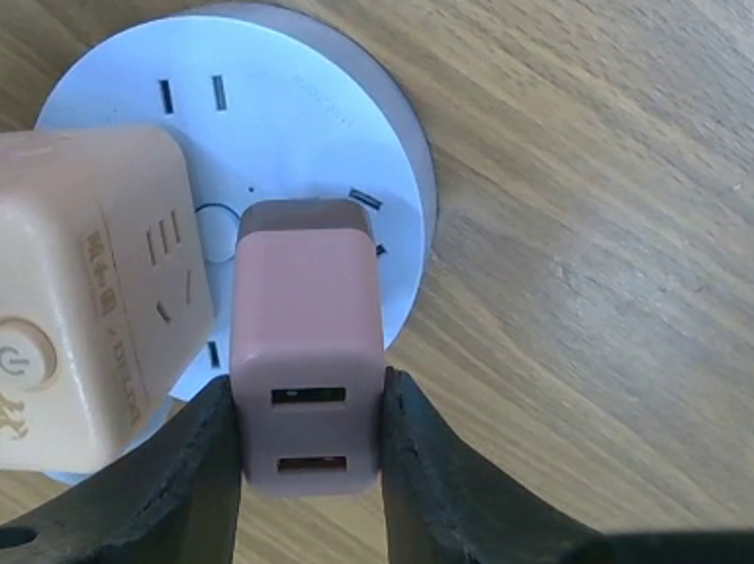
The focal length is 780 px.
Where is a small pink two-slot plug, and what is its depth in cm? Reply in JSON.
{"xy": [308, 337], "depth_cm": 12.6}
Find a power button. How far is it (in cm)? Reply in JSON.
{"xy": [20, 353], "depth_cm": 13.5}
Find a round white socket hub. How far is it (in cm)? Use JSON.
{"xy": [279, 106], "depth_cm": 17.0}
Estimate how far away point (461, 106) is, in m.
0.188
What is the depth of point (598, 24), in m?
0.172
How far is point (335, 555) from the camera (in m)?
0.271
